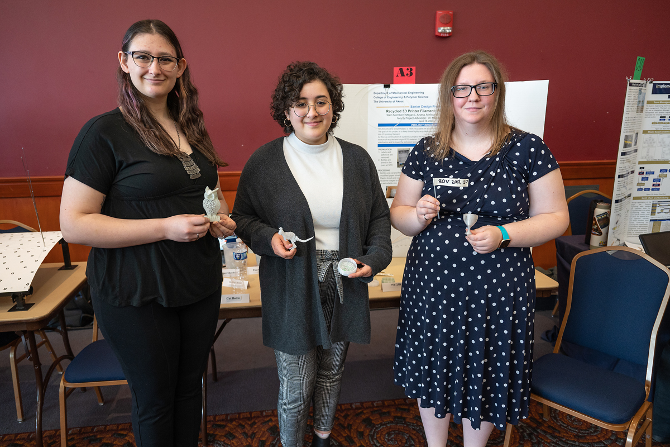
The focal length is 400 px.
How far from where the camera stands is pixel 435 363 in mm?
1558

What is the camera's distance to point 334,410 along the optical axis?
5.68ft

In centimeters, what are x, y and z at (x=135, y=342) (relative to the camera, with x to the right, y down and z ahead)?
(-61, 37, 124)

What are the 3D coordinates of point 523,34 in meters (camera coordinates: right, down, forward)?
(1.73, -1.73, 3.67)

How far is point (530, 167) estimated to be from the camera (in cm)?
143

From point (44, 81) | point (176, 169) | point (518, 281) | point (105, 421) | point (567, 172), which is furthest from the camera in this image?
point (567, 172)

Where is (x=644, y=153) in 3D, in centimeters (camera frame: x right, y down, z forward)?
(207, -47, 269)

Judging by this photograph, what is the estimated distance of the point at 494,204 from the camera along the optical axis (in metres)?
1.41

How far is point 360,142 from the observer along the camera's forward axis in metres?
2.51

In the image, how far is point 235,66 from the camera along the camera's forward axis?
3.40m

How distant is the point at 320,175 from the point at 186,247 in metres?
0.53

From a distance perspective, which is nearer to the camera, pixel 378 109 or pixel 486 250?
pixel 486 250

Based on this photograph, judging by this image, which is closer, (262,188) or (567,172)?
(262,188)

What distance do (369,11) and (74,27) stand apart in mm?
2388

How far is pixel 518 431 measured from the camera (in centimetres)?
209

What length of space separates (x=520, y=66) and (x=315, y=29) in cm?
192

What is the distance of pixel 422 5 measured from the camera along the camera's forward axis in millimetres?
3484

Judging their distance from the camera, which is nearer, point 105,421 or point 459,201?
point 459,201

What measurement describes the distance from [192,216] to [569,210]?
311 cm

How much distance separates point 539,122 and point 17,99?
3914 millimetres

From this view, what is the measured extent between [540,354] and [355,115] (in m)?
2.10

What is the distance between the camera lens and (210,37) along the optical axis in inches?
131

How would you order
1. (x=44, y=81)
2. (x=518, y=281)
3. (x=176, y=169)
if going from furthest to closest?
(x=44, y=81), (x=518, y=281), (x=176, y=169)
